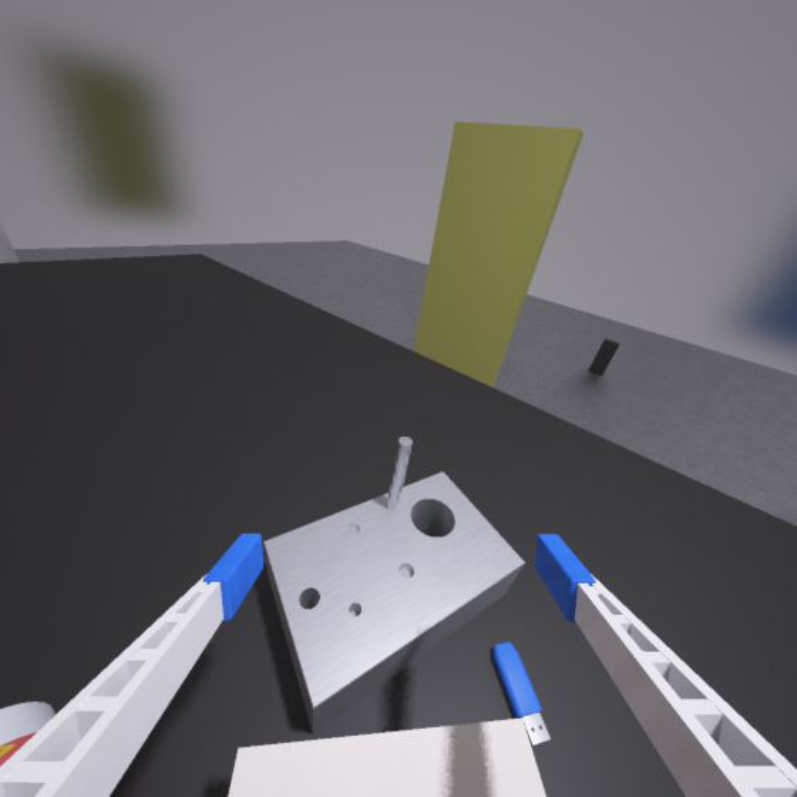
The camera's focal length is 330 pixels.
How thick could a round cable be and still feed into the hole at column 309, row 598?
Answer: 1.2 cm
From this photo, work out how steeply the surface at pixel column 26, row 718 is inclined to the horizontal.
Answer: 62 degrees
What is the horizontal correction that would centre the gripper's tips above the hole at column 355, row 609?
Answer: 2.2 cm
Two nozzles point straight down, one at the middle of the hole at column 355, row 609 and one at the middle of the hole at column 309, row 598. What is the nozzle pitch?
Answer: 2.8 cm
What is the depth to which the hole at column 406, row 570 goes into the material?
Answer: 0.6 cm
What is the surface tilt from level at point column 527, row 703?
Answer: 0 degrees
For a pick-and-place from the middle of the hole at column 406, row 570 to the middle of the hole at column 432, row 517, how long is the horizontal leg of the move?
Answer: 4.9 cm
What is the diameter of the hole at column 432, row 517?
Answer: 3.5 cm
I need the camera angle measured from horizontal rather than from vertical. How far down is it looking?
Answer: 33 degrees
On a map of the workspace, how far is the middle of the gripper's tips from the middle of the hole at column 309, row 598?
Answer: 4.6 cm
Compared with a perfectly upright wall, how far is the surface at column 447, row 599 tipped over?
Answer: 90 degrees
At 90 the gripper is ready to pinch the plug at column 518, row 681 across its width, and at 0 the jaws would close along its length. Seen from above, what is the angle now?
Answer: 77 degrees
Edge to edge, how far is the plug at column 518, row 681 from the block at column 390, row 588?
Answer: 2.1 cm
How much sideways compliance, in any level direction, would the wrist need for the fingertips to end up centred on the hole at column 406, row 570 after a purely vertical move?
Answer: 4.8 cm
